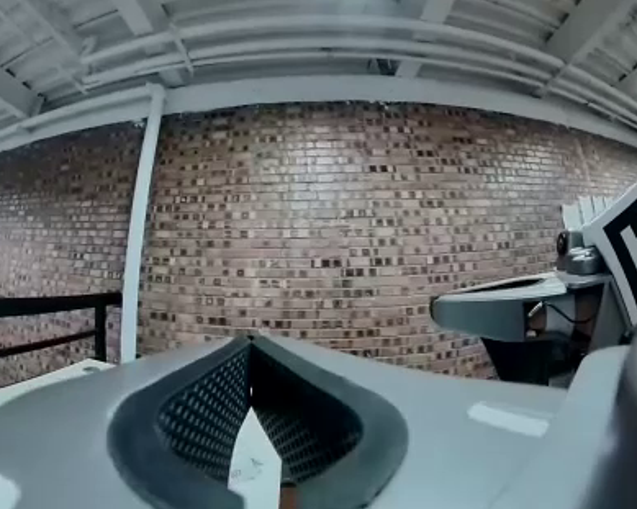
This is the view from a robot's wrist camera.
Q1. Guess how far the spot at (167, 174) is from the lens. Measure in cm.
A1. Around 144.6 cm

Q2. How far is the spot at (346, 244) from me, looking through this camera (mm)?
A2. Around 1563 mm

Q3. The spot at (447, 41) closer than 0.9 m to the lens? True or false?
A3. False

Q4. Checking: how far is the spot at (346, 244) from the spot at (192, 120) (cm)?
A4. Around 143.0 cm

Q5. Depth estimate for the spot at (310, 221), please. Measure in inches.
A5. Around 60.9 in

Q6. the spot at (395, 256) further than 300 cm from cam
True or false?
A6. False

